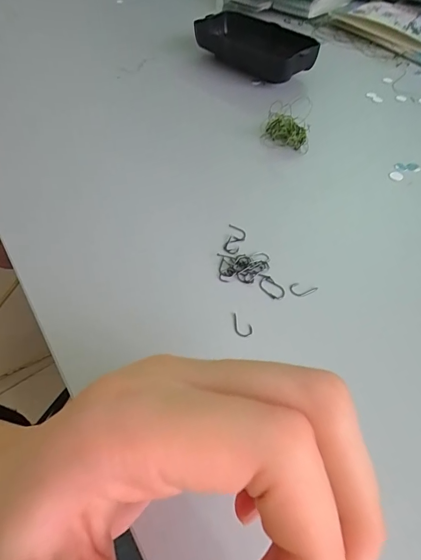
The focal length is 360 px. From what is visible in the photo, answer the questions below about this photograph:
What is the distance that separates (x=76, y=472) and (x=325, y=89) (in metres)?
0.313

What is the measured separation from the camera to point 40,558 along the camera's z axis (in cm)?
7.3

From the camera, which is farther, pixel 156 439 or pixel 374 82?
pixel 374 82

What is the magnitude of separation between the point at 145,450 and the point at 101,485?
0.45 inches

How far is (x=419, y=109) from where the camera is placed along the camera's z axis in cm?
27.9

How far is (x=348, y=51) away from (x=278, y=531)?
38.4 centimetres

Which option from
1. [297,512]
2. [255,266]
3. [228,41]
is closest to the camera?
[297,512]

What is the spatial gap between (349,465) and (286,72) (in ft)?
0.959

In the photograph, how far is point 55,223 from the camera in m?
0.777

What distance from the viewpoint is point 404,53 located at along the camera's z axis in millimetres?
317

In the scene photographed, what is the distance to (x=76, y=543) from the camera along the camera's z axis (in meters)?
0.076

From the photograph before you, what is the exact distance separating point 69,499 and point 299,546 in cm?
4.3

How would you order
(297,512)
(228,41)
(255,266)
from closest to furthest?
(297,512)
(255,266)
(228,41)

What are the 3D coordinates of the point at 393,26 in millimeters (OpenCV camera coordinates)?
(167, -232, 324)

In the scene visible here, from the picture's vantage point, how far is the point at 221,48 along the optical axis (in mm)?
328

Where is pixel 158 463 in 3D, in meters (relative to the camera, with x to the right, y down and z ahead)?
(-0.010, 0.034, 0.068)

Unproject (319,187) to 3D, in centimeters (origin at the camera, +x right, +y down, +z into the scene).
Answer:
(10.4, -8.9, 34.3)

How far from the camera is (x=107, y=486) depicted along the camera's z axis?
0.069 metres

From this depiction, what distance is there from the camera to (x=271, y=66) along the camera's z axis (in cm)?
29.2

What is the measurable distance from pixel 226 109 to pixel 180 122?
0.304ft

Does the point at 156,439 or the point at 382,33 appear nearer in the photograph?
the point at 156,439

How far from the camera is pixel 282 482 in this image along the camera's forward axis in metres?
0.065

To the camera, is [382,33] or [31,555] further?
[382,33]
